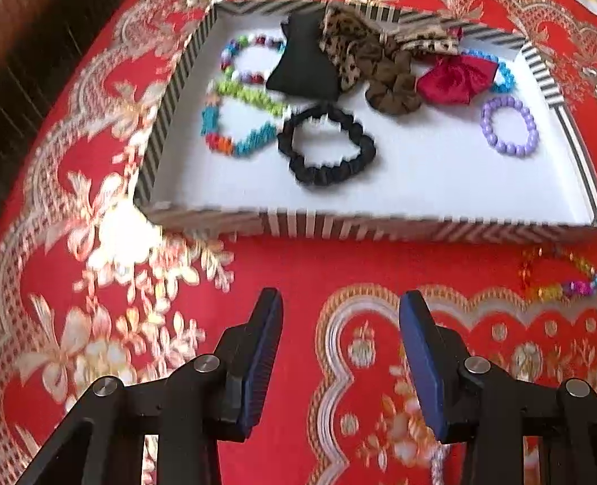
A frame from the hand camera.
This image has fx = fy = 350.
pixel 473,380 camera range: 7.2 centimetres
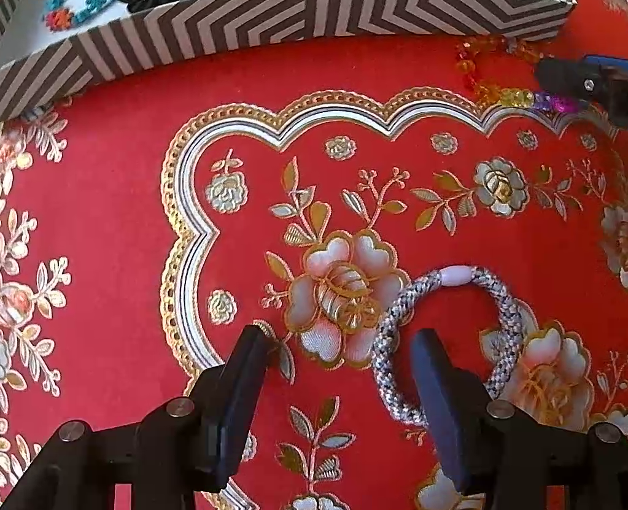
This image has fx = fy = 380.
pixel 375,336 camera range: 13.0 centimetres
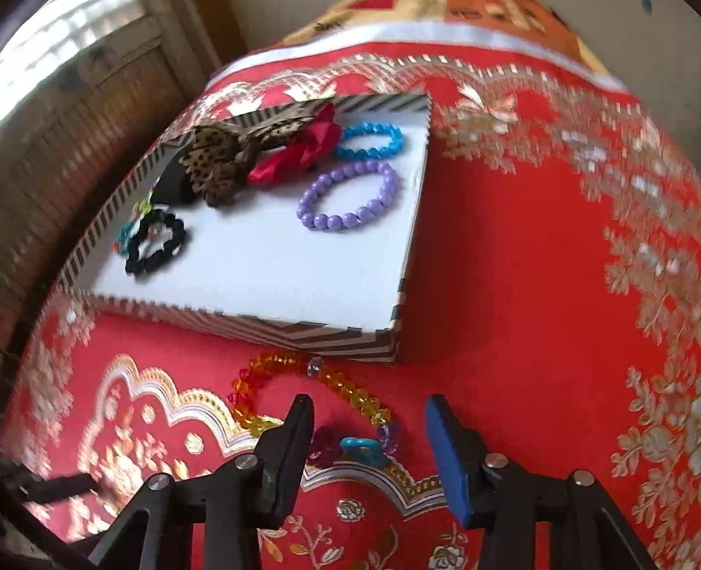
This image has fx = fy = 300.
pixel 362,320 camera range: 14.9 centimetres
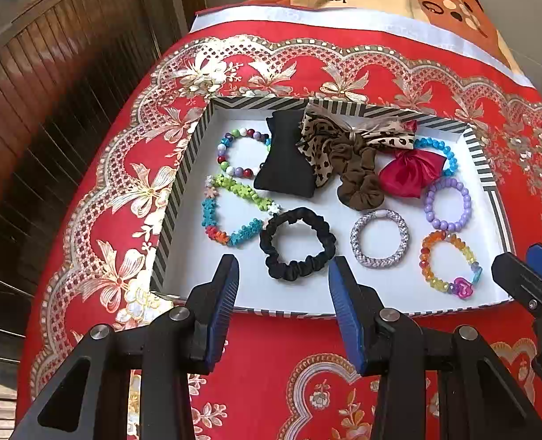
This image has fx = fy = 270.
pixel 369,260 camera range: 22.9 centimetres
